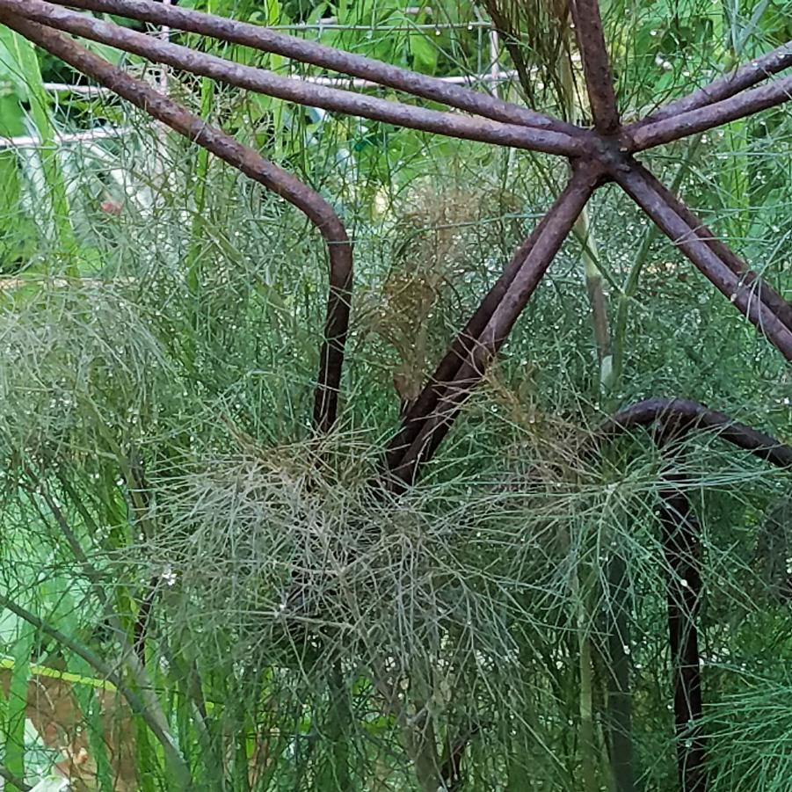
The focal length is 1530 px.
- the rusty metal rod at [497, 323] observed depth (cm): 84.2
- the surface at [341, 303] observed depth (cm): 91.9
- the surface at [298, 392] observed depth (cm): 102.6
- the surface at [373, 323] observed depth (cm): 99.6
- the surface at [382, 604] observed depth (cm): 87.7
